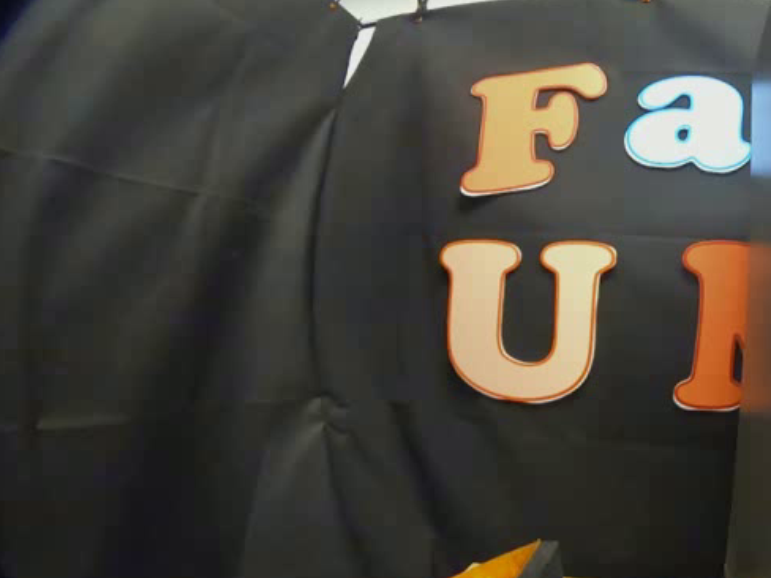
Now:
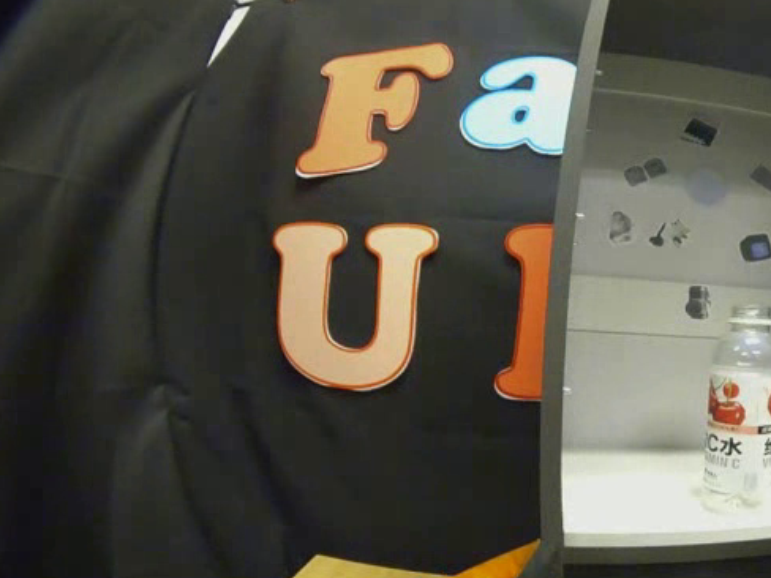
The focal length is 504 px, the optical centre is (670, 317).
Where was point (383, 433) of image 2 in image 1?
[555, 444]
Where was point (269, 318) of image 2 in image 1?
[436, 332]
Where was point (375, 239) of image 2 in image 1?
[551, 255]
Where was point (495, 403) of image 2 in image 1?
[673, 413]
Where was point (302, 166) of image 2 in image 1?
[467, 185]
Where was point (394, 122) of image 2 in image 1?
[557, 141]
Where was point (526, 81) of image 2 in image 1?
[684, 100]
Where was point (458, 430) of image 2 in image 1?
[635, 440]
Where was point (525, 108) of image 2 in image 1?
[687, 127]
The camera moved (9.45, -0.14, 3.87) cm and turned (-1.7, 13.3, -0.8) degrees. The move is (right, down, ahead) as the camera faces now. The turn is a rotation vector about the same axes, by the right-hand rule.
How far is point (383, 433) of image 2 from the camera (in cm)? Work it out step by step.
Same point in image 1: (555, 444)
Lens distortion: too large to triangulate
Estimated depth ≈ 70.6 cm
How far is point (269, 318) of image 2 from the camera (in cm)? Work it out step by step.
Same point in image 1: (436, 332)
Lens distortion: too large to triangulate
Estimated depth ≈ 67.0 cm
